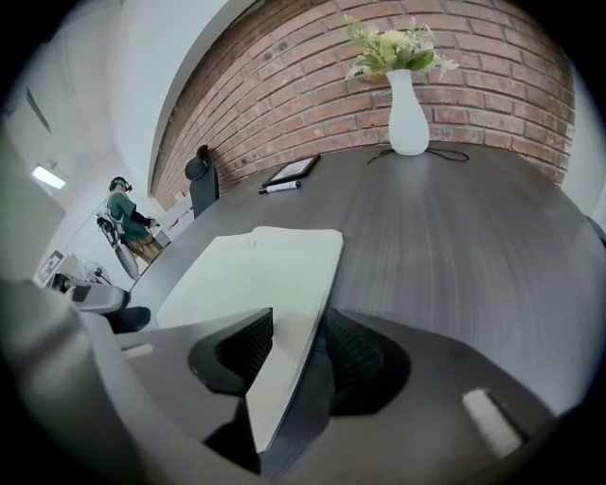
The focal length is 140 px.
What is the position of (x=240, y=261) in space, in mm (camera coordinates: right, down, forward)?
(-71, 26, 159)

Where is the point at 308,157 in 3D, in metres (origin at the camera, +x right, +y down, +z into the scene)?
(0.024, -0.321, 0.515)

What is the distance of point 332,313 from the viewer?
0.089 metres

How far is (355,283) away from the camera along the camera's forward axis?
0.403 feet

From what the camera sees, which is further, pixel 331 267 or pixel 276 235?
pixel 276 235

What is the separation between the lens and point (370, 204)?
0.644ft

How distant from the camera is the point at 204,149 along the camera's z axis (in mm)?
660

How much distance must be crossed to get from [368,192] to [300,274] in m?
0.181

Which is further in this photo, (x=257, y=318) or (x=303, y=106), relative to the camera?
(x=303, y=106)

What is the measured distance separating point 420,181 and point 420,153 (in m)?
0.163

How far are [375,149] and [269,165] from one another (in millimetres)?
502

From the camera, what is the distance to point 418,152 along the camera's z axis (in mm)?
256

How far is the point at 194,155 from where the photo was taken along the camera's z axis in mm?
858

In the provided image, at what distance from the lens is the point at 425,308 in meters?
0.083

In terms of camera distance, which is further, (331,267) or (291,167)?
(291,167)

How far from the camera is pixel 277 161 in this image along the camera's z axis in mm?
635

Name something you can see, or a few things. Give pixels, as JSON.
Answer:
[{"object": "white vase", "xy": [409, 115]}]

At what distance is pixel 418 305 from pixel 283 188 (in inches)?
13.77
